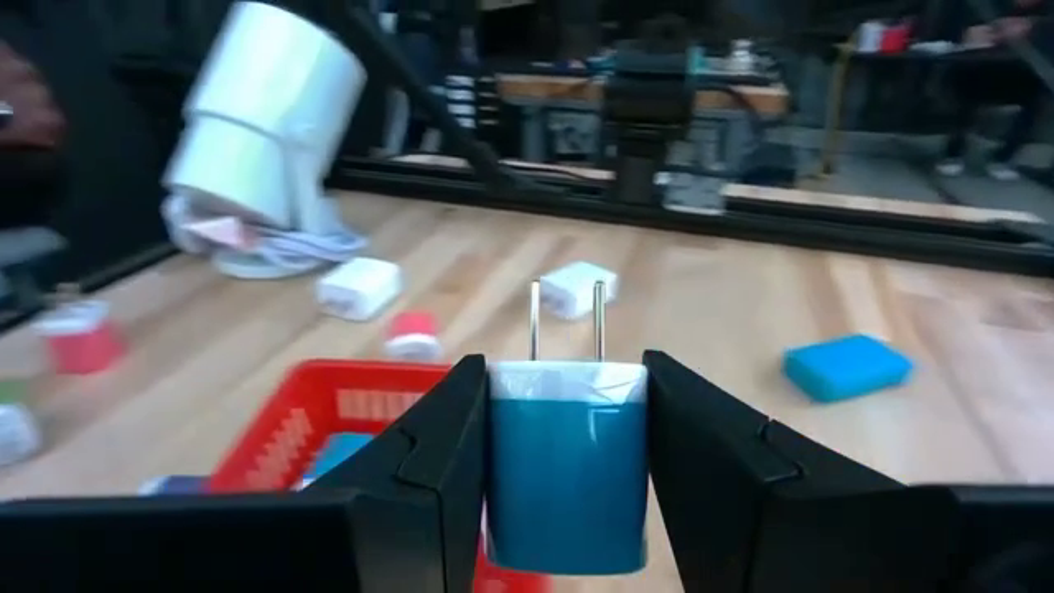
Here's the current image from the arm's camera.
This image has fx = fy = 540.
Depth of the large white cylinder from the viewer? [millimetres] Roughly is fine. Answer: about 390 millimeters
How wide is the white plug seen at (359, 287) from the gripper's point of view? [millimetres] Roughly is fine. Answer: about 58 millimeters
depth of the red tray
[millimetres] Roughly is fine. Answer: about 236 millimeters
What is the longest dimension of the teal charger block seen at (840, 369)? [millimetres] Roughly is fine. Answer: about 68 millimeters
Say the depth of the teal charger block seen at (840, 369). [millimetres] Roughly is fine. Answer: about 300 millimeters
